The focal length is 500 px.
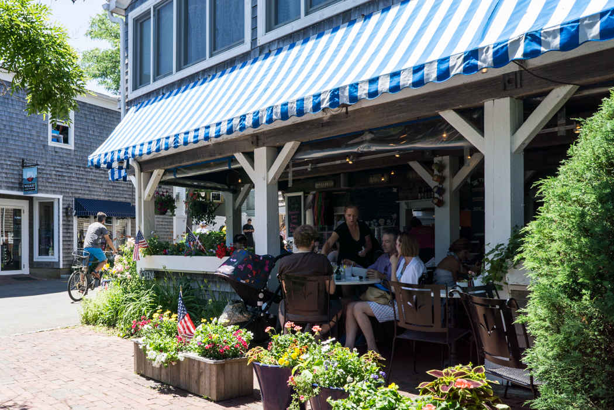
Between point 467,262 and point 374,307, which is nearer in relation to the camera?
point 374,307

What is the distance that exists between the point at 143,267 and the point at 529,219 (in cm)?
674

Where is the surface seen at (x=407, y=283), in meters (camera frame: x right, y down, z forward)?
(1.00, 0.78, 4.98)

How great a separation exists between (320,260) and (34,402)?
2889 millimetres

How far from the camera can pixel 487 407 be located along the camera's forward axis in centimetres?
235

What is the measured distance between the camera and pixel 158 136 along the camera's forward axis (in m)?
7.40

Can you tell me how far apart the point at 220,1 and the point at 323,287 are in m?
5.75

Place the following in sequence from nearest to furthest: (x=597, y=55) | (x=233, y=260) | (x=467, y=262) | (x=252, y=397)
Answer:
(x=597, y=55) → (x=252, y=397) → (x=233, y=260) → (x=467, y=262)

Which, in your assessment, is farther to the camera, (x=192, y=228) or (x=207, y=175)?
(x=192, y=228)

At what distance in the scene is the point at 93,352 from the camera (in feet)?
21.0

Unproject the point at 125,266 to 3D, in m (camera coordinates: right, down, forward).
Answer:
(-3.25, 1.10, 8.91)

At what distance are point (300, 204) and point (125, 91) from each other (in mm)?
5012

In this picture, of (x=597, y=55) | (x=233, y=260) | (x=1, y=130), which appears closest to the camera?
(x=597, y=55)

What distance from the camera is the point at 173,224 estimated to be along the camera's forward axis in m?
22.1

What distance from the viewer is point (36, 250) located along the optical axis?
1708 cm

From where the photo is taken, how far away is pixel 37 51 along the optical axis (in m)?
4.54

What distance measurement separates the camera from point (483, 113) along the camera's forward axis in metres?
5.23

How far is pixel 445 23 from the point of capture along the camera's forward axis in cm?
464

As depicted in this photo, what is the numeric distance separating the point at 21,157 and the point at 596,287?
17.6m

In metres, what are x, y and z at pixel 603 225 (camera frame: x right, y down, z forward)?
(1.39, 0.10, 2.33)

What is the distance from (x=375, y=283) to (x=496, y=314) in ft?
7.92

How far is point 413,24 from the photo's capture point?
5090mm

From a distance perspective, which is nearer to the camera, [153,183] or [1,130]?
[153,183]
